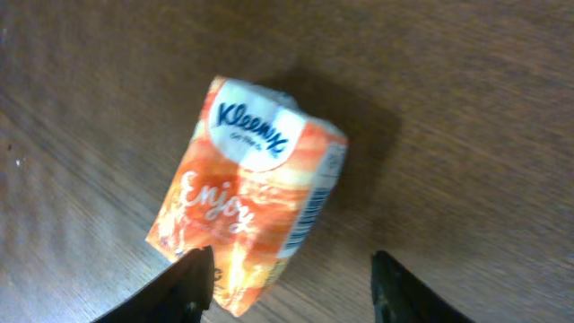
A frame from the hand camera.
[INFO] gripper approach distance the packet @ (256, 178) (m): 0.017
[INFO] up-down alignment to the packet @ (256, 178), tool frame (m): 0.024 up
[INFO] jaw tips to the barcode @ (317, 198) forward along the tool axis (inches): 0.6
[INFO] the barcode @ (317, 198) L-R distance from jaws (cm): 1.2 to the right
